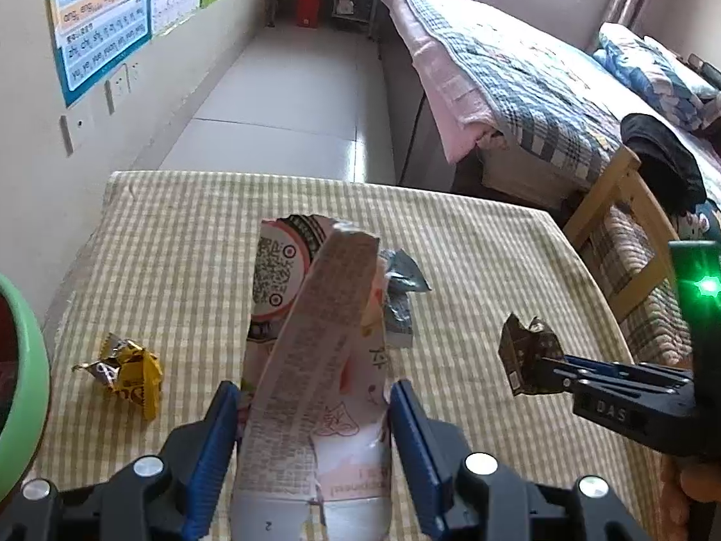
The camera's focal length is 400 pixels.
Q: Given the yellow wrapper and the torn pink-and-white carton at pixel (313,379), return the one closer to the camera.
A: the torn pink-and-white carton
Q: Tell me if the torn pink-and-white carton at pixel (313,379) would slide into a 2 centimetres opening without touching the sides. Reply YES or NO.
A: NO
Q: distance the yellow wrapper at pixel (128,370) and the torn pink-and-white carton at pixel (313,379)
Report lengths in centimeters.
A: 17.5 centimetres
